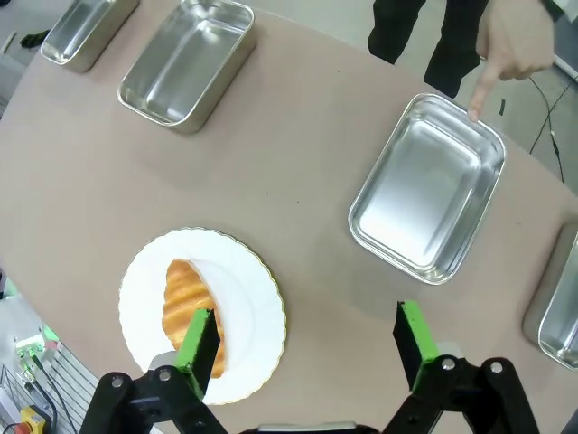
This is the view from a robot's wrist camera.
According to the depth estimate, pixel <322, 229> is 374 millimeters from the camera.
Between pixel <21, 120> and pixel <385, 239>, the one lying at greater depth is pixel <21, 120>.
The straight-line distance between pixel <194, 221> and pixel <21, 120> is 449 millimeters.
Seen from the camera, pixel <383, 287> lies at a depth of 361 millimeters.
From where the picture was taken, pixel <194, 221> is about 394 millimeters away.
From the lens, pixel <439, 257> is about 347 millimeters away.
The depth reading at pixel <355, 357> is 359 millimeters.
